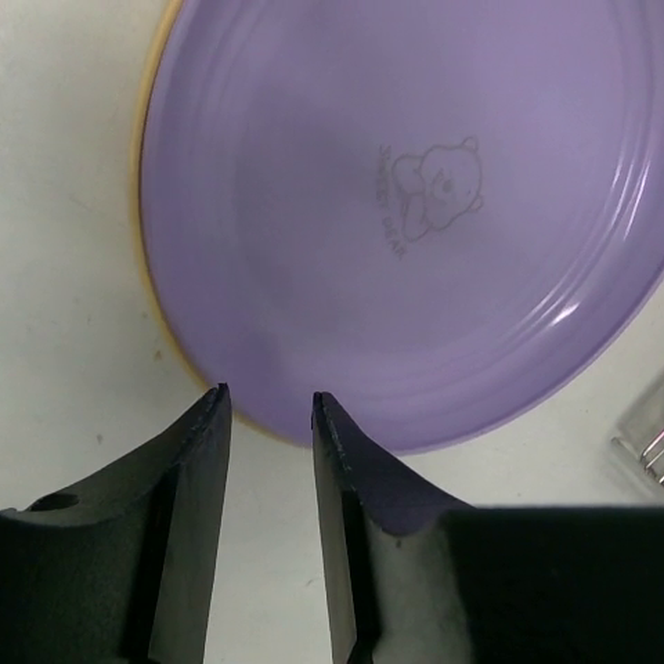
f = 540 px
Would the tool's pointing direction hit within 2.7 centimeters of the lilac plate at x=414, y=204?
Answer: no
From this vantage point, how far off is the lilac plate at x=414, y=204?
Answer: Close to 19.0 centimeters.
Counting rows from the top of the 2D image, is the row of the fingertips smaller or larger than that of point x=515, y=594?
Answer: The row number is smaller for the fingertips.
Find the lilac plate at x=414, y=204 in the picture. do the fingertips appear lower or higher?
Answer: In the picture, the fingertips appear lower than the lilac plate at x=414, y=204.
